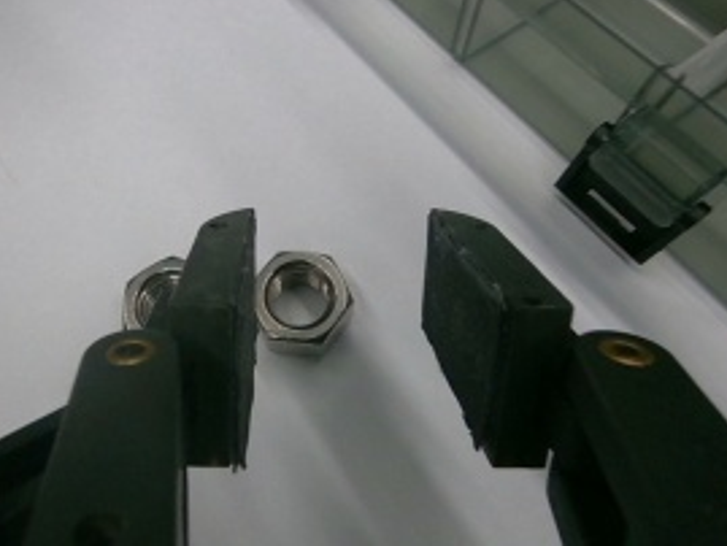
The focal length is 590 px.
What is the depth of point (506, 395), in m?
0.073
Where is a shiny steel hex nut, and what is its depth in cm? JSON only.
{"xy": [149, 287], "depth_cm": 12.1}
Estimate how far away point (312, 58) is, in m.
0.173
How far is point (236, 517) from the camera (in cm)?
12.1
